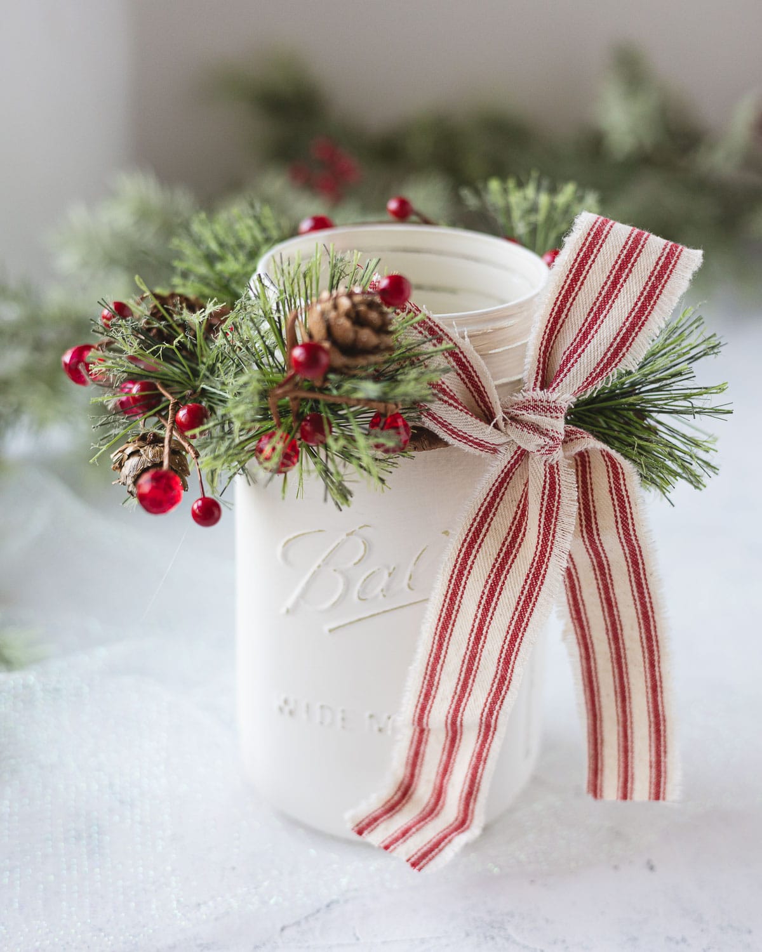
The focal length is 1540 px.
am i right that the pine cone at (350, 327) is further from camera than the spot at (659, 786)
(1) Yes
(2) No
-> 2
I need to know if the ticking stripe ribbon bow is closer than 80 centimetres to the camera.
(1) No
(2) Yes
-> 2
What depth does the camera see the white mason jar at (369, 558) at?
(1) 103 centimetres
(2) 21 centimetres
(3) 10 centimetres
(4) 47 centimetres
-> 4
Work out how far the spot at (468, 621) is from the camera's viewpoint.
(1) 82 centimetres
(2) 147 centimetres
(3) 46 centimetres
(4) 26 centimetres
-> 3
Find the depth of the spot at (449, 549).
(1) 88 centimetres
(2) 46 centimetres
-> 2
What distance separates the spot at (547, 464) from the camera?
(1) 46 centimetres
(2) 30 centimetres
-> 1
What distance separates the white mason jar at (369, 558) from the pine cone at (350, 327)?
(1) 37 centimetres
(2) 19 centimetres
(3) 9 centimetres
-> 3
